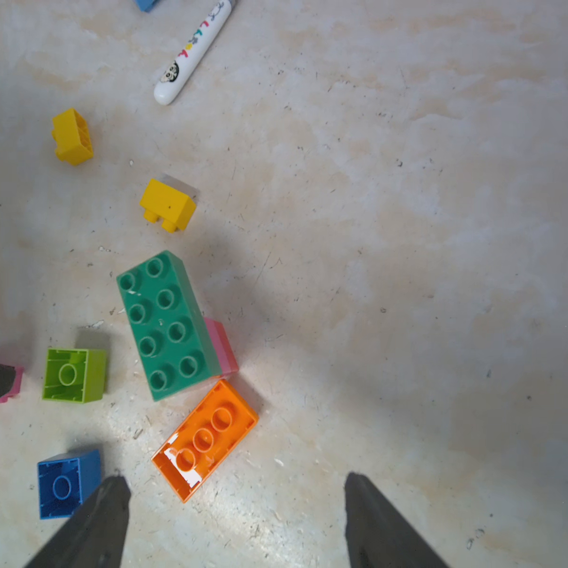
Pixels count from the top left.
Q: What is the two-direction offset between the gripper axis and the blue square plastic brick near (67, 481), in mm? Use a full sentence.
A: The alignment correction needed for the blue square plastic brick near (67, 481) in the gripper's frame is 105mm to the left and 91mm down.
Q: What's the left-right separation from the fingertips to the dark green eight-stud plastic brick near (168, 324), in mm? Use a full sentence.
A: For the fingers to line up with the dark green eight-stud plastic brick near (168, 324), the hand should shift 35mm to the left.
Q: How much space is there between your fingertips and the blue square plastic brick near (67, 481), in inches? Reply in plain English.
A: Straight-line range from the fingertips to the blue square plastic brick near (67, 481): 6.0in.
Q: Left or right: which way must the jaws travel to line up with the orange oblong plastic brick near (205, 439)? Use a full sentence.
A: The orange oblong plastic brick near (205, 439) lies to the gripper's left.
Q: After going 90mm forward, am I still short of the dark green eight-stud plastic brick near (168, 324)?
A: no
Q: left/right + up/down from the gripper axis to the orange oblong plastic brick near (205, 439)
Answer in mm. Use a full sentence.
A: The sideways and vertical offset from the gripper's axis to the orange oblong plastic brick near (205, 439) is 20mm to the left and 66mm down.
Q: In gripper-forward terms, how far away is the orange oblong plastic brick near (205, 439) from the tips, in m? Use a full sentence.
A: In the gripper's forward direction, the gap from the tips to the orange oblong plastic brick near (205, 439) measures 0.074m.
